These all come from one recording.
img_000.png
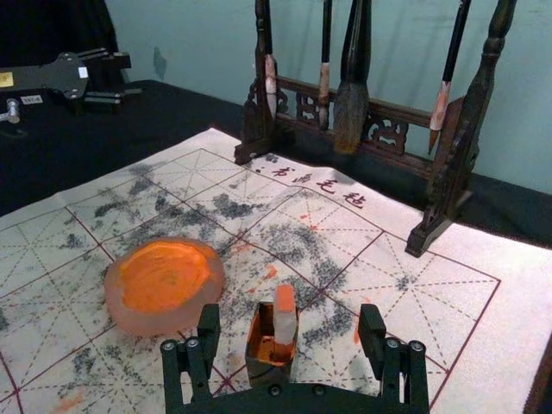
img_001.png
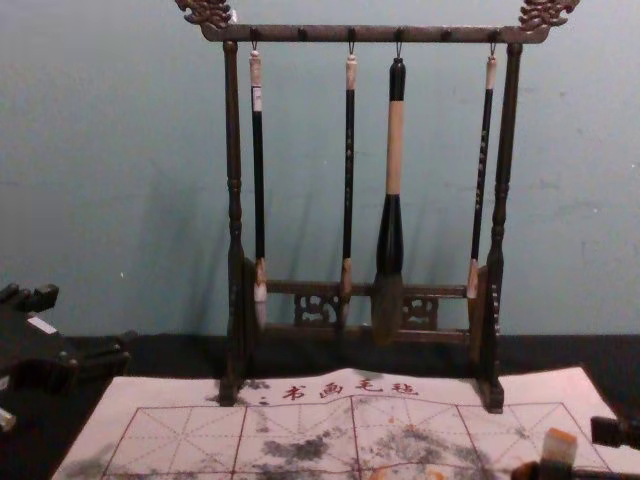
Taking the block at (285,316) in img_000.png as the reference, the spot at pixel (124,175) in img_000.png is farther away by eleven inches.
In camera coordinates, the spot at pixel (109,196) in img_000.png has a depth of sixteen inches.
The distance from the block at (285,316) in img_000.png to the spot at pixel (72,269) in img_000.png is nine inches.
